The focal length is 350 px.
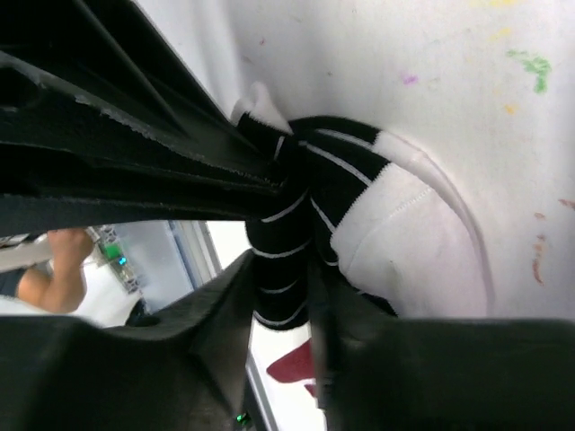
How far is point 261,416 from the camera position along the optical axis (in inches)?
13.91

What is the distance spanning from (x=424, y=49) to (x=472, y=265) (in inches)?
2.32

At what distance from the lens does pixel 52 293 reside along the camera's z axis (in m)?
0.752

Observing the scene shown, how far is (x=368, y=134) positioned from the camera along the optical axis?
0.110m

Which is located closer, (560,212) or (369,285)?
(560,212)

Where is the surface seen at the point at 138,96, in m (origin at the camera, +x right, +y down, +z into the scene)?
(-0.042, -0.031, 0.094)

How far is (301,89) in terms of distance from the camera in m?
0.127

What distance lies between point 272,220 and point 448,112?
0.064 meters

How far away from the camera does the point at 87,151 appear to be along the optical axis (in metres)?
0.078

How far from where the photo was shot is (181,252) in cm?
34.1

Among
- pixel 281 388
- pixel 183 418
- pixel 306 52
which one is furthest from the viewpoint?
pixel 281 388

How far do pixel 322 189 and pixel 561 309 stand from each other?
0.072 m

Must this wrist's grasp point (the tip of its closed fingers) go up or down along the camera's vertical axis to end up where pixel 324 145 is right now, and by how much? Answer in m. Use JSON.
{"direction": "up", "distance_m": 0.040}

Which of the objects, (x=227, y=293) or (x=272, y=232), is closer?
(x=227, y=293)

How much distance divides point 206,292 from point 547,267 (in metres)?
0.087

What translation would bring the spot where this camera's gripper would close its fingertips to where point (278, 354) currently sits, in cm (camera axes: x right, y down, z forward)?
(-0.7, 8.3, 10.5)

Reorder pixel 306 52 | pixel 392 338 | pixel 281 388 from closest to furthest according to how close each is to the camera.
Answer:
pixel 392 338
pixel 306 52
pixel 281 388

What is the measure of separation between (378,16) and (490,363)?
9.1 cm

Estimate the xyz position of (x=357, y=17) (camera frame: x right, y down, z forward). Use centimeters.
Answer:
(1.7, -5.5, 9.8)

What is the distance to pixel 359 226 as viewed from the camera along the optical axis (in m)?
0.101

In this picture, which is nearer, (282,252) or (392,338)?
(392,338)

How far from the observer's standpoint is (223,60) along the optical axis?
0.160 m

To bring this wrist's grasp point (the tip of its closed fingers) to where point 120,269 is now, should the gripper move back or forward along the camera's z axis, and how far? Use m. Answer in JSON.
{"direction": "forward", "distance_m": 0.652}

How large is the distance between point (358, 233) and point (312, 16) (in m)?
0.070

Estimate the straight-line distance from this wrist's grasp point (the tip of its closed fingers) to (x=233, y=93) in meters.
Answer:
0.080

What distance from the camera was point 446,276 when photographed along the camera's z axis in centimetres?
9.9

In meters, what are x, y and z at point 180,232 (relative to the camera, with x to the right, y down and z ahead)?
(-0.104, 0.017, 0.319)
